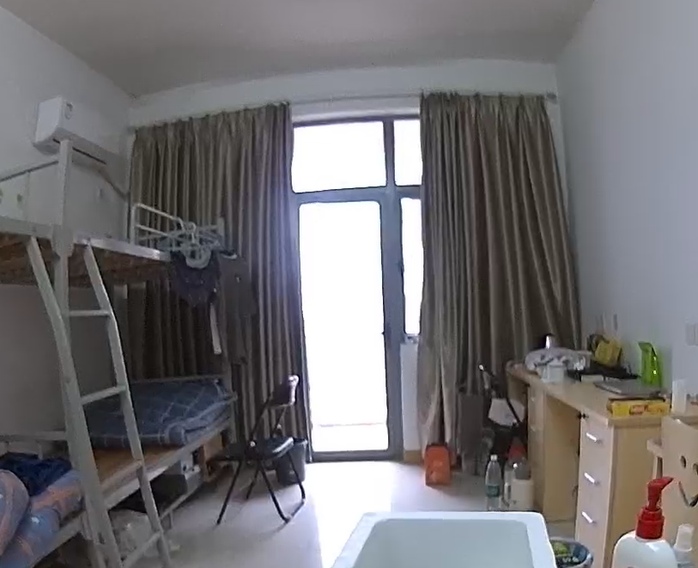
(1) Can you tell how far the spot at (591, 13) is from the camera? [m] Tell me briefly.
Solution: The spot at (591, 13) is at a depth of 2.914m.
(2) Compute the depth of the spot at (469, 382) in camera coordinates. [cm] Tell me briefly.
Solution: The camera is separated from the spot at (469, 382) by 348.6cm.
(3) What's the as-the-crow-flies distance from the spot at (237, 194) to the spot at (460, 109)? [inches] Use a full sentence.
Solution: In the real scene, the spot at (237, 194) and the spot at (460, 109) are separated by 68.5in, point to point.
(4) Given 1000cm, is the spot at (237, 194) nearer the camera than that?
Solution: yes
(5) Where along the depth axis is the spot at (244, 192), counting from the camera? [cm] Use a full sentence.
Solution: The distance from the camera to the spot at (244, 192) is 387.1cm.
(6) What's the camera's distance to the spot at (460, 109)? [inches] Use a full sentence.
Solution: In this image, the depth of the spot at (460, 109) is roughly 148.3in.
